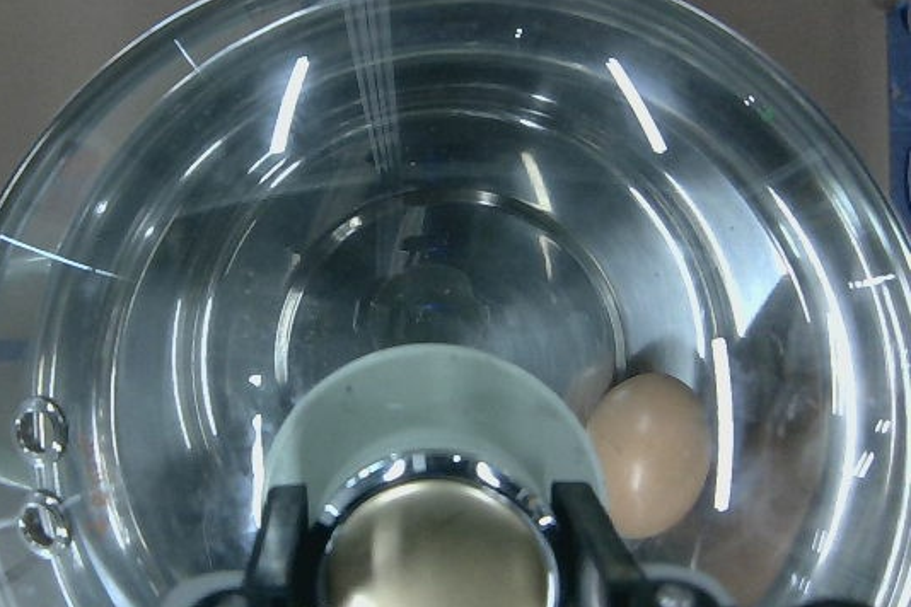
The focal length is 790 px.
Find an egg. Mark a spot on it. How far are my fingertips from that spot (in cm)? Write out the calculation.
Where the fingertips would meet: pixel (428, 533), depth ≈ 16.0 cm
Egg: pixel (647, 428), depth ≈ 26.1 cm
Ahead = object depth - fingertip depth = 26.1 - 16.0 = 10.1 cm
Right of the fingertips ≈ 7.9 cm
Down from the fingertips ≈ 0.4 cm
Total distance = √(ahead² + right² + down²) = √(10.1² + 7.9² + 0.4²) = 12.8 cm
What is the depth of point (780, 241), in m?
0.211
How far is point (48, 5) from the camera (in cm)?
34.3
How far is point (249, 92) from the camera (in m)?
0.216
